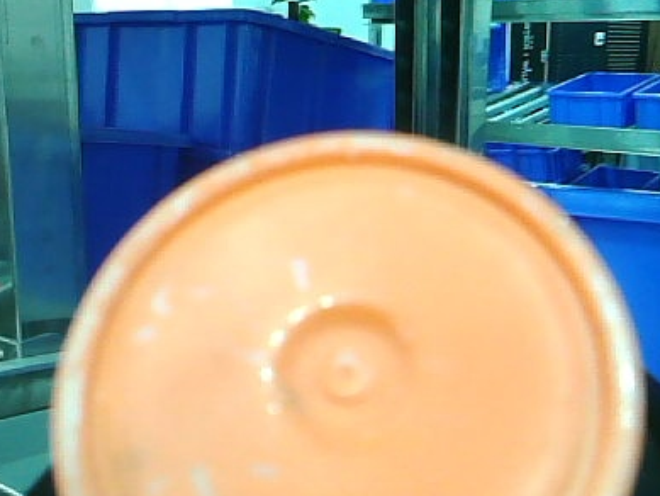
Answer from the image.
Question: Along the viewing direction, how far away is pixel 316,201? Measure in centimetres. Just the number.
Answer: 8.7

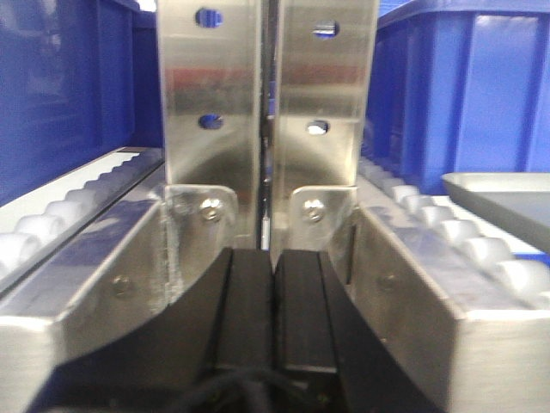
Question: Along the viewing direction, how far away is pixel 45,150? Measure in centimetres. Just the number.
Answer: 34.2

